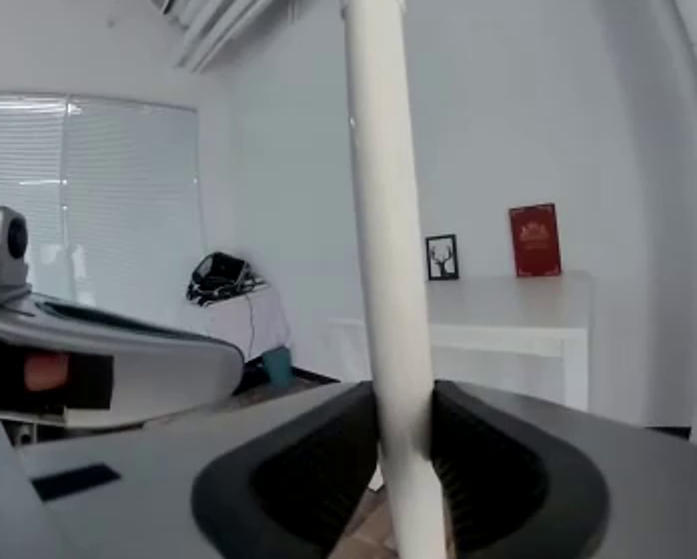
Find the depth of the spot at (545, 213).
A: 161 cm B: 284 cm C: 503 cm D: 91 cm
D
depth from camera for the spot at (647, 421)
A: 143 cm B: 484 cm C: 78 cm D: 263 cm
C
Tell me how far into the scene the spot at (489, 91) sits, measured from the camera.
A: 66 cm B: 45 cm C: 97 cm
C
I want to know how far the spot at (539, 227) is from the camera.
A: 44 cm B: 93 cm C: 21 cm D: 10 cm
B
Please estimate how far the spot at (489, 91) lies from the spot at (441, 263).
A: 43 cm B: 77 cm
B
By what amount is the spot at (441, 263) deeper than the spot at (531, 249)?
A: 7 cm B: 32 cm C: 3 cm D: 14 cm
B
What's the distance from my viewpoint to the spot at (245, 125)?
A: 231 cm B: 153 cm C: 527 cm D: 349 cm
A
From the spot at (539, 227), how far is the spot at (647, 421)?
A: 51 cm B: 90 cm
B
